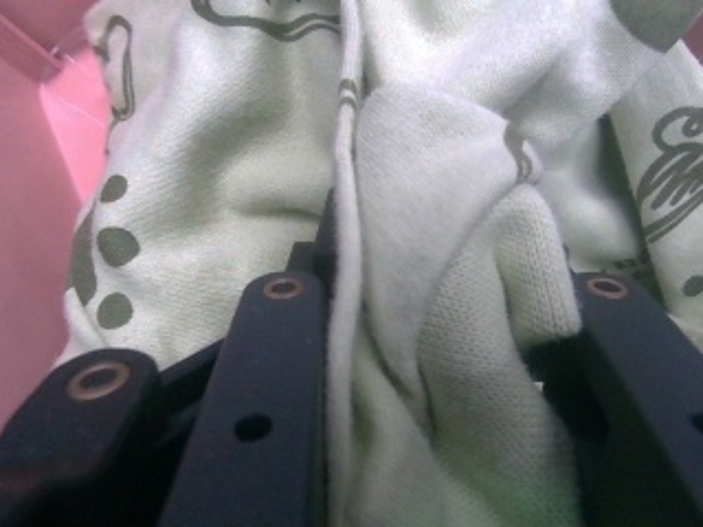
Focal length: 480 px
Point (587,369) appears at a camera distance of 3 inches.
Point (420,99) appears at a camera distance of 3 inches.
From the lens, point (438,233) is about 3 inches away.
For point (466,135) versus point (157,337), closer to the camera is point (466,135).
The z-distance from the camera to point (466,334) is 3 inches.
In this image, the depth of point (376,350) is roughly 3 inches.
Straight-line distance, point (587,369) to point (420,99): 2 inches.
